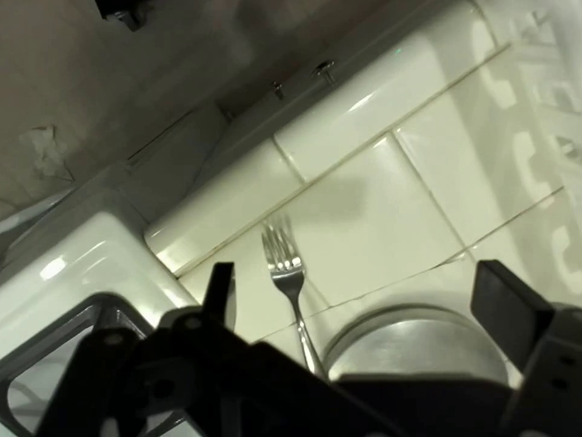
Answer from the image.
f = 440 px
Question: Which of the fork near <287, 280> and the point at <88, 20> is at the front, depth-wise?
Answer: The fork near <287, 280>

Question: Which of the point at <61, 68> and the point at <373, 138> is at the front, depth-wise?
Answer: The point at <373, 138>

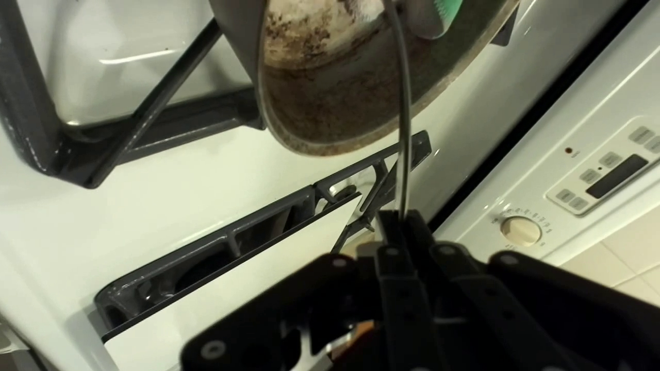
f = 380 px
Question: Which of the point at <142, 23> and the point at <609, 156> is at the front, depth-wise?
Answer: The point at <142, 23>

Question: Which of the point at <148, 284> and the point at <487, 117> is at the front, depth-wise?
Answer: The point at <148, 284>

